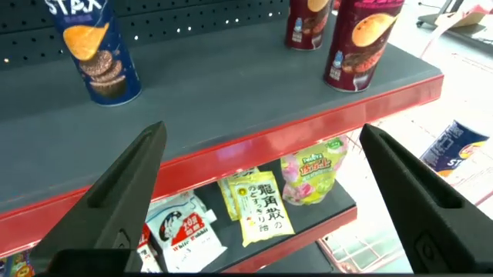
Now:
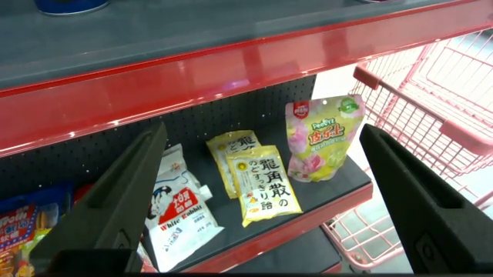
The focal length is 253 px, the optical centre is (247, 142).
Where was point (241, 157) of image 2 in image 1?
[241, 182]
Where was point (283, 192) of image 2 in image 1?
[278, 215]
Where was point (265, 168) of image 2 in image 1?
[262, 193]
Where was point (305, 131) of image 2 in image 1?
[296, 165]
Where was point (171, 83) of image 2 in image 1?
[193, 170]
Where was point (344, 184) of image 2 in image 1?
[332, 207]
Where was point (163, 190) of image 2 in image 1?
[174, 215]
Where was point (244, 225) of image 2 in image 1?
[244, 246]
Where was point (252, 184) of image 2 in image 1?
[251, 208]
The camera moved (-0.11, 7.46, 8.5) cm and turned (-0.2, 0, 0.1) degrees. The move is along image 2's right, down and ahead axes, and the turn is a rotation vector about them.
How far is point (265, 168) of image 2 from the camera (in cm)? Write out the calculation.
In image 1: (262, 193)
Lens distortion: small
With the camera's turn undone = (262, 193) rotated by (0.2, 0, -0.1) degrees = (262, 192)
Shift in y = 192 - 168 = 24 px
Pixels from centre = 192 - 142 = 50 px
Depth = (focal length * move down - pixels from centre * move ahead) / shift = (253 * 7.46 - 50 * 8.5) / 24 = (1887.38 - 425) / 24 = 1462.38 / 24 = 60.9 cm
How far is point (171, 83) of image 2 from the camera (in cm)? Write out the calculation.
In image 1: (193, 170)
Lens distortion: small
With the camera's turn undone = (193, 170) rotated by (0.2, 0, -0.1) degrees = (193, 169)
Shift in y = 169 - 83 = 86 px
Pixels from centre = 169 - 142 = 27 px
Depth = (focal length * move down - pixels from centre * move ahead) / shift = (253 * 7.46 - 27 * 8.5) / 86 = (1887.38 - 229.5) / 86 = 1657.88 / 86 = 19.3 cm
